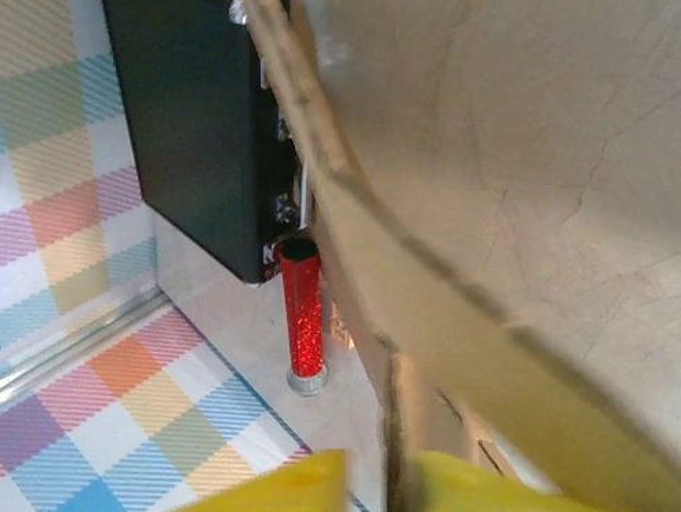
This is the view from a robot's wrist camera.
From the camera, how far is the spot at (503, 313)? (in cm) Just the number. 44
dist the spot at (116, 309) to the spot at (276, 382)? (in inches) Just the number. 13
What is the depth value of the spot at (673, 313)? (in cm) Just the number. 33
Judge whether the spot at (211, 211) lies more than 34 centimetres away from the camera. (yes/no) Yes
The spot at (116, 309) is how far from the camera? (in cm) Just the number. 97
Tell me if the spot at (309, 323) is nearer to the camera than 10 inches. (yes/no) No
